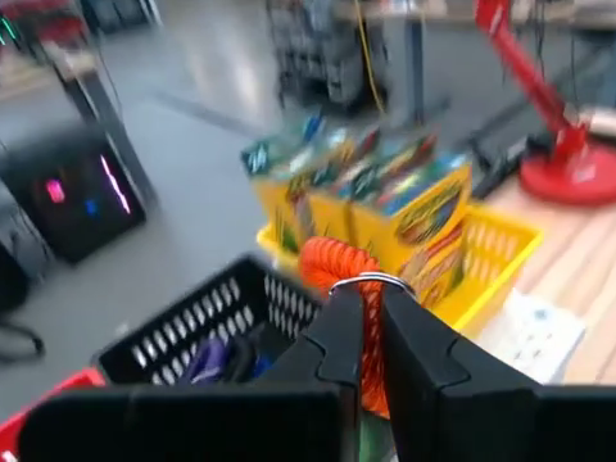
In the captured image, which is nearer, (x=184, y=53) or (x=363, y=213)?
(x=363, y=213)

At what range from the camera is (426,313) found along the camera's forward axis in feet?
0.278

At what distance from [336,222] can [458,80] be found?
3.354 metres

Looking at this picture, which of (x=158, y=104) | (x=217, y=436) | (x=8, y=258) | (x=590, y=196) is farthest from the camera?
(x=158, y=104)

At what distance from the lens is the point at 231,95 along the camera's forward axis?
3901mm

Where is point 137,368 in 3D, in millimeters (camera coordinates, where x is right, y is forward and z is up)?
(-100, 250, -82)

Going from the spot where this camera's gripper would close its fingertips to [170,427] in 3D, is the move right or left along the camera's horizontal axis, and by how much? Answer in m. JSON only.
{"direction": "left", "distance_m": 0.028}

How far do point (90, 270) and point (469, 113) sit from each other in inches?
98.43

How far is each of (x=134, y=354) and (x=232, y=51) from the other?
457.6cm

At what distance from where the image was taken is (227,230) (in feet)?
7.518

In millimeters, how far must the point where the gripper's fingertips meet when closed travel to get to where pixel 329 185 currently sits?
146

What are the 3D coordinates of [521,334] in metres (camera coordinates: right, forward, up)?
(0.134, 0.251, -0.065)

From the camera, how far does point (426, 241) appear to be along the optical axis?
0.789 feet

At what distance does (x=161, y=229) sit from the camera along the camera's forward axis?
2431 millimetres

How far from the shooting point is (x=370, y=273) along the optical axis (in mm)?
107

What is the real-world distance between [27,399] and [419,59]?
268.6 cm

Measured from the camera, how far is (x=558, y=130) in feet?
1.817

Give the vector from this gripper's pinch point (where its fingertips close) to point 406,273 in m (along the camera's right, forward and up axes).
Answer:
(0.041, 0.130, -0.005)

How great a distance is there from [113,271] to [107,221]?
0.345m

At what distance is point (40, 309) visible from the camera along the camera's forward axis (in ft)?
6.669

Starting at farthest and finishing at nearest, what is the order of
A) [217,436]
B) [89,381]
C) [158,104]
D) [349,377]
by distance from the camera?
[158,104] > [89,381] > [349,377] > [217,436]

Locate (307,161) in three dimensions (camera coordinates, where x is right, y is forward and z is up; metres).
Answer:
(0.000, 0.263, 0.044)

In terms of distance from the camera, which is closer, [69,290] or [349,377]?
[349,377]

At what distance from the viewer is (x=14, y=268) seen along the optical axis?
212.0 centimetres

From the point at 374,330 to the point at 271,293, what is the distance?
0.186 meters

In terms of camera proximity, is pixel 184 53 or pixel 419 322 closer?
pixel 419 322

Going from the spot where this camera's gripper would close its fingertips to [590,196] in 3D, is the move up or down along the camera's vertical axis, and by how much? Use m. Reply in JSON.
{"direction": "up", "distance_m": 0.066}
